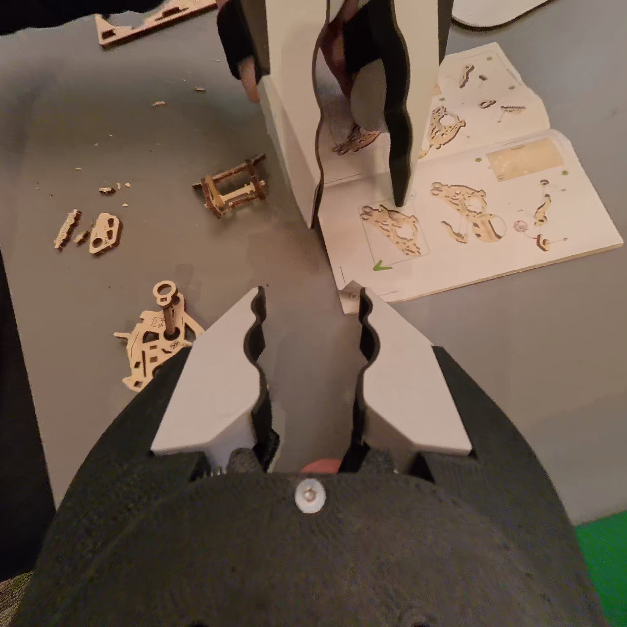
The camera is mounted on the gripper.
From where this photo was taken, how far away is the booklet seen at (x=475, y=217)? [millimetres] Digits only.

162

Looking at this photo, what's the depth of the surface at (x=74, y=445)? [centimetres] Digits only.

15.8

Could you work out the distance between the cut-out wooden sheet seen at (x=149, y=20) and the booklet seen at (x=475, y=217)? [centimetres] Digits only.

33.6

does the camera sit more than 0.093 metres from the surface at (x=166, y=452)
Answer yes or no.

no

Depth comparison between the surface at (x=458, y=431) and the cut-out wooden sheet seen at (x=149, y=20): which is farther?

cut-out wooden sheet seen at (x=149, y=20)

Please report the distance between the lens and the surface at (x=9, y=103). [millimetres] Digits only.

240

